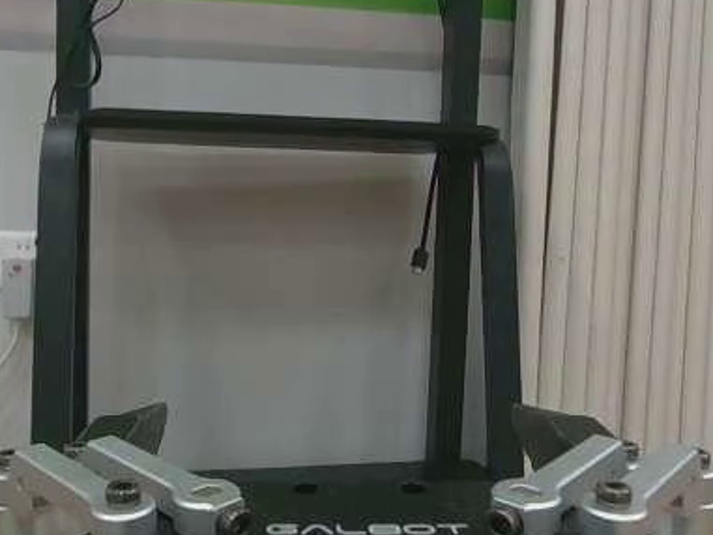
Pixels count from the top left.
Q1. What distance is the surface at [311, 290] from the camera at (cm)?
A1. 111.5 cm.

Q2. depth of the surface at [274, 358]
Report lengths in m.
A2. 1.115 m.

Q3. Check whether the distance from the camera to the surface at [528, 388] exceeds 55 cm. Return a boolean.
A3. True

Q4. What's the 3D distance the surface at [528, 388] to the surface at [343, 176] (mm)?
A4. 406 mm.

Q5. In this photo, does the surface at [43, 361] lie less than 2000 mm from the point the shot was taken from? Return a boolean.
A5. True

